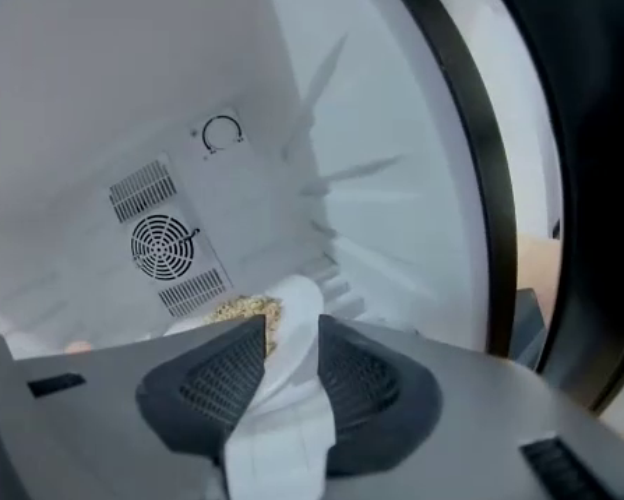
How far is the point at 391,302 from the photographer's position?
0.395ft

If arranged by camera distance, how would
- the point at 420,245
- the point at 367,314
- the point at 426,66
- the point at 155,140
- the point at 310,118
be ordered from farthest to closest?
the point at 155,140
the point at 367,314
the point at 310,118
the point at 420,245
the point at 426,66

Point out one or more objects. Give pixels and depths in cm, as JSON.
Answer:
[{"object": "fan grille", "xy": [162, 247], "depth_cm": 21.5}]

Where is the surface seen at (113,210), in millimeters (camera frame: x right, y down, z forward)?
(-243, -39, 192)

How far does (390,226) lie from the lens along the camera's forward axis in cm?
8.8

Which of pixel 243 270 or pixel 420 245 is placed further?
pixel 243 270

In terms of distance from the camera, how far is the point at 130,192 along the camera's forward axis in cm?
19.3

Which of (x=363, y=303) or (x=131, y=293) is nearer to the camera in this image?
(x=363, y=303)

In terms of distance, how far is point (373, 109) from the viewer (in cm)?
5.8

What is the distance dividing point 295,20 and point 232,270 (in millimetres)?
245

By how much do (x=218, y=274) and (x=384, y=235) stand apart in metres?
0.214

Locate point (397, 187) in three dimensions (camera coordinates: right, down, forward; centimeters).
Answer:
(3.1, -2.1, 7.1)

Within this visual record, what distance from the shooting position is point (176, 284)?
235 millimetres

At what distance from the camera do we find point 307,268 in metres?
0.242

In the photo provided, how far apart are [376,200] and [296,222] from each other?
0.532ft

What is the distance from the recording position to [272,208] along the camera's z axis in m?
0.238

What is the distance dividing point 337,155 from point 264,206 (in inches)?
6.12

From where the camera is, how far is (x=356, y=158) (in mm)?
82
